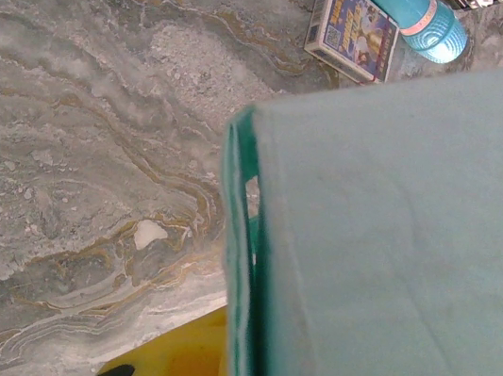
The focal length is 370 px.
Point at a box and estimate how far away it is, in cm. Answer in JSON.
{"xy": [351, 36], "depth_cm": 29.7}
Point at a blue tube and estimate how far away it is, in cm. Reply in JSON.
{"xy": [431, 29], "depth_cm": 33.1}
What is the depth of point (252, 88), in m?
0.270
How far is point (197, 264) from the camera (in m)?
0.261
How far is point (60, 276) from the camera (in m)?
0.209
